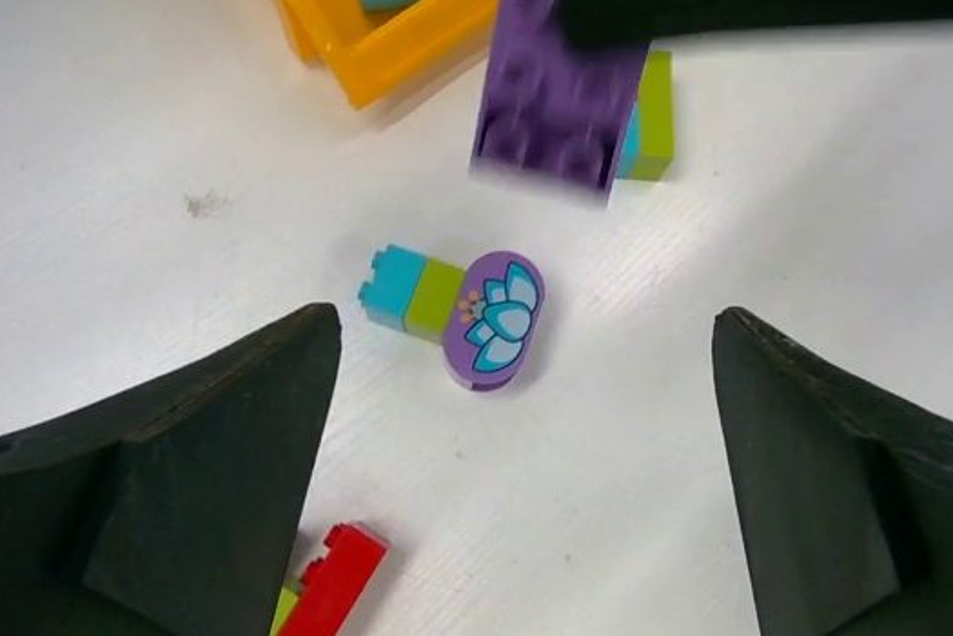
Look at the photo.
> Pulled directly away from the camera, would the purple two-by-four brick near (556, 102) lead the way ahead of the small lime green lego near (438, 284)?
no
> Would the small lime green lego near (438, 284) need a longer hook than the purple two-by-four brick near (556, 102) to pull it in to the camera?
yes
